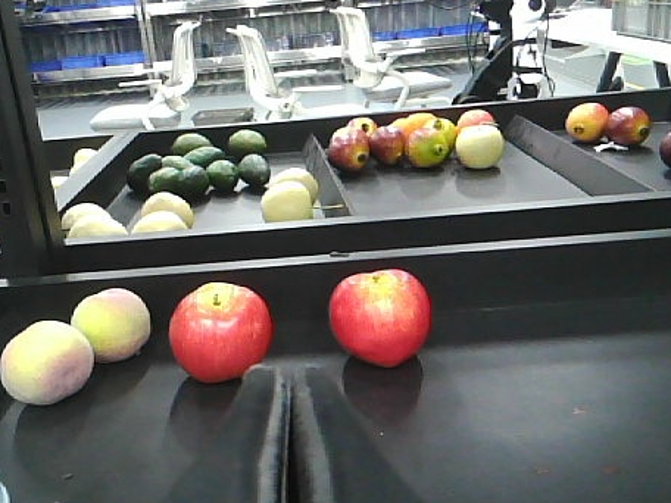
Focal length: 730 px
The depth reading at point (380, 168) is 140.6 cm.
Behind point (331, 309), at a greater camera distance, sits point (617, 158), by 64.3 cm.
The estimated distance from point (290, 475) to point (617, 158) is 137.4 cm.
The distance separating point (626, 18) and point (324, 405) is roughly 277.7 cm.
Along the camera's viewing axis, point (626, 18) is 256.6 cm out.
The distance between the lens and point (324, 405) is 10.3 cm.
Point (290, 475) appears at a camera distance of 10.3 cm.
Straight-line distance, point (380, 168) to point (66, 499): 96.4 cm.
